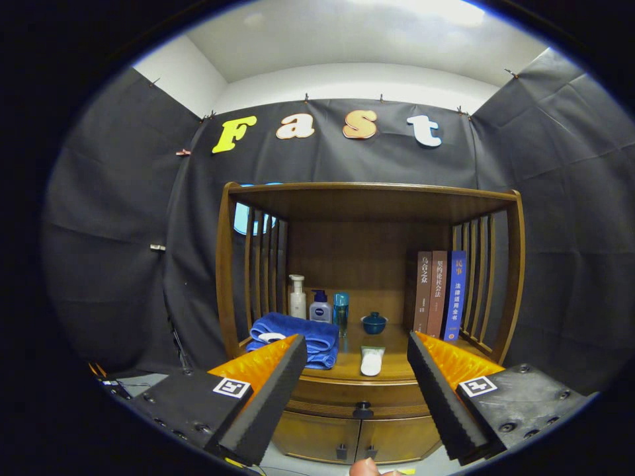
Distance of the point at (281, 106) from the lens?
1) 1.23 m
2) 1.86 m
1
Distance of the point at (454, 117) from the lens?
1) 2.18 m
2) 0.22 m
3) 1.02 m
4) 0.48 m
3
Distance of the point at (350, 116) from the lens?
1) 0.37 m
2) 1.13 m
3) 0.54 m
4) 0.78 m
2
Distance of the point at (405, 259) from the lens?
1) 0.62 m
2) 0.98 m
1
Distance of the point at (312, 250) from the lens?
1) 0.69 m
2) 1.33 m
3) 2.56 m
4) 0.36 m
1
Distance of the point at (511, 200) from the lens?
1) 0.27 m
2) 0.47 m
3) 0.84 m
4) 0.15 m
1
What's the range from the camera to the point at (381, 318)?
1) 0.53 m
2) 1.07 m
1
